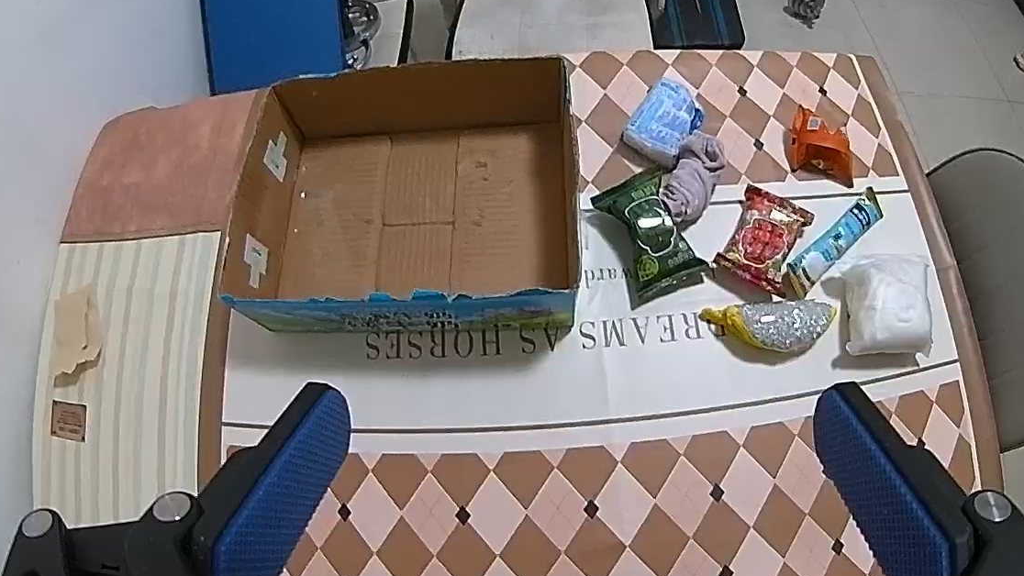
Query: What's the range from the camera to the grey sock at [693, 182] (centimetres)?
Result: 59.3
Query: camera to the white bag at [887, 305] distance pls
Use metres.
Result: 0.517
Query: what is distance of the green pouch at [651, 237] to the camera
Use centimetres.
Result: 55.8
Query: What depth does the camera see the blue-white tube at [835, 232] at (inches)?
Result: 23.1
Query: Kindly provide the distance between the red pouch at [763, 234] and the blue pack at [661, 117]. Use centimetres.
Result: 17.7
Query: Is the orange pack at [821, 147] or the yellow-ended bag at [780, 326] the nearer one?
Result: yellow-ended bag
